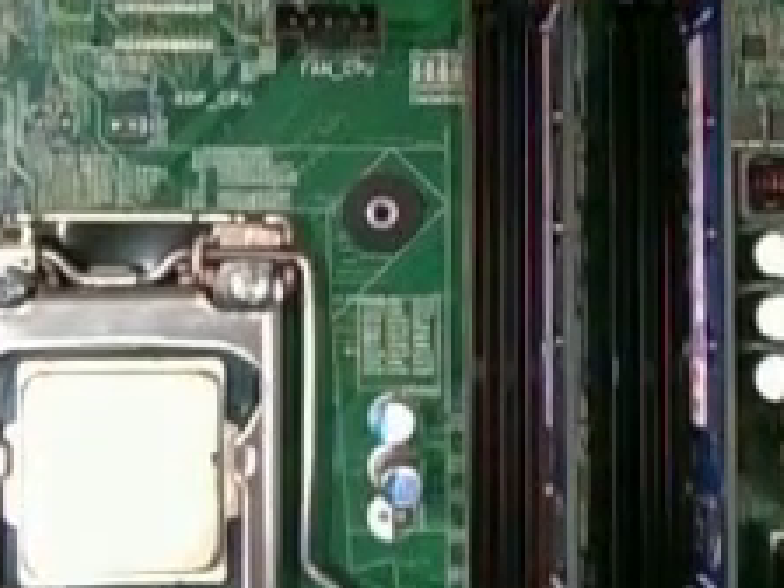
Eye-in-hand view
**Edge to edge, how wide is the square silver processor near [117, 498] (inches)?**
1.2

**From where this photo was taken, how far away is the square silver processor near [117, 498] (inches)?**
7.9

